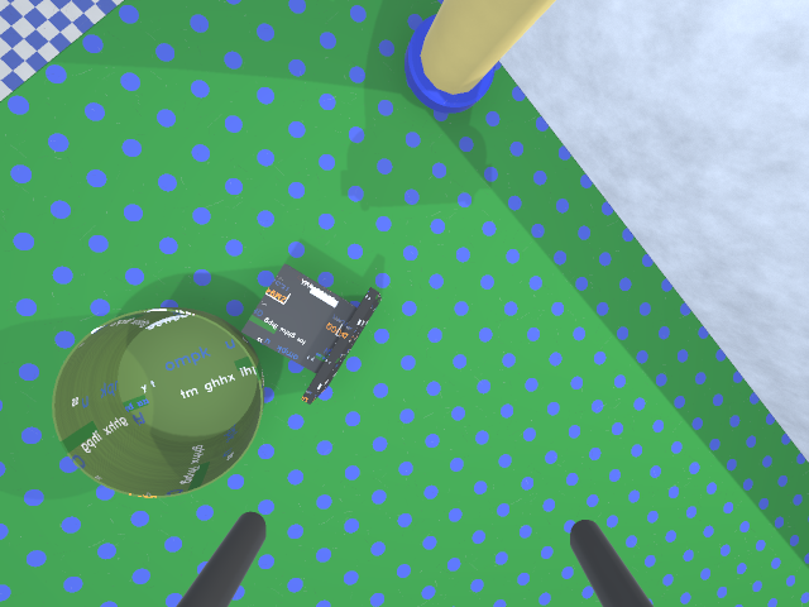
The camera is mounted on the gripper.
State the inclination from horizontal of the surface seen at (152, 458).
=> 80 deg.
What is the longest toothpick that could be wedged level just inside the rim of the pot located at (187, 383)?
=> 14.4 cm.
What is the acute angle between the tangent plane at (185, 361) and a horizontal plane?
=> 0 deg.
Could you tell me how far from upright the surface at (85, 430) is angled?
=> 5 deg.
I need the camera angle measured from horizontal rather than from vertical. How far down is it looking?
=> 77 deg.
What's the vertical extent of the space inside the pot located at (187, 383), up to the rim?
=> 8.2 cm.
